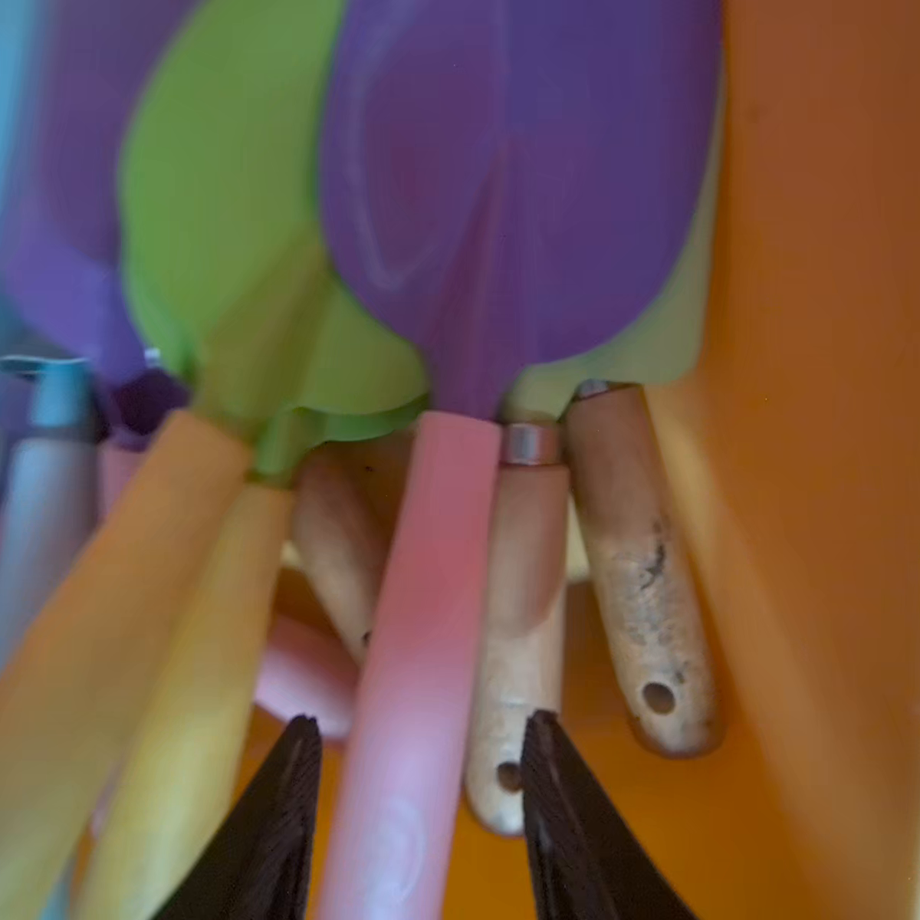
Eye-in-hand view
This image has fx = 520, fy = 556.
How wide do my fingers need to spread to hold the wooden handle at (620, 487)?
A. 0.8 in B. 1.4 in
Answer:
A
